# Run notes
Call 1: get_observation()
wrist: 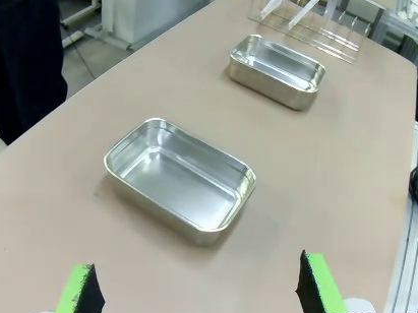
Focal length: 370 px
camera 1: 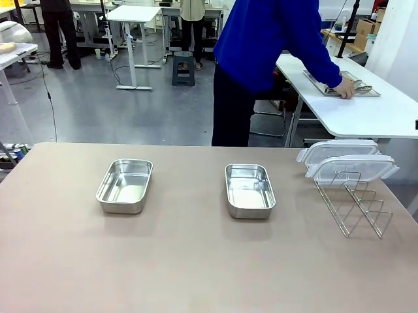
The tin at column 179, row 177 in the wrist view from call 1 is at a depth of 53 cm.
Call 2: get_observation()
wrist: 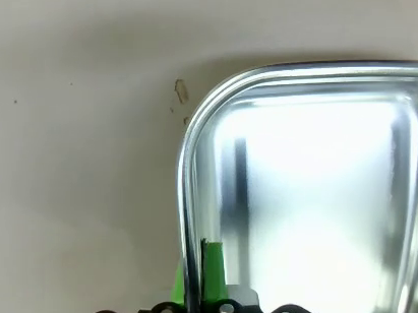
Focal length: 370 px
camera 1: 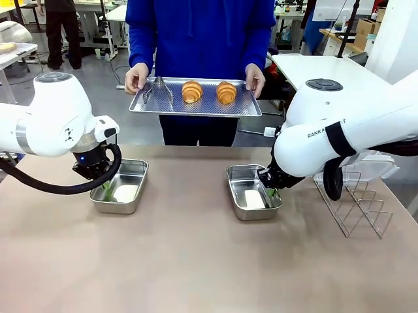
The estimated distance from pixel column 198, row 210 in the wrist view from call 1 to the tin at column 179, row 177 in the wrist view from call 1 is 6 cm.
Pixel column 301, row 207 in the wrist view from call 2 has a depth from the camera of 15 cm.
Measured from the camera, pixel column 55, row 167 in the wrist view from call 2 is 15 cm away.
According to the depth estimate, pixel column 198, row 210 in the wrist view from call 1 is 50 cm from the camera.
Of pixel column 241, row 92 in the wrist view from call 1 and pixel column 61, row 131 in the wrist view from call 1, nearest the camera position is pixel column 61, row 131 in the wrist view from call 1.
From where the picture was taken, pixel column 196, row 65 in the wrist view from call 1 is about 74 cm away.
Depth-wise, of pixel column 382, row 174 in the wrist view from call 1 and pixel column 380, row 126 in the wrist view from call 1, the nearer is pixel column 382, row 174 in the wrist view from call 1.
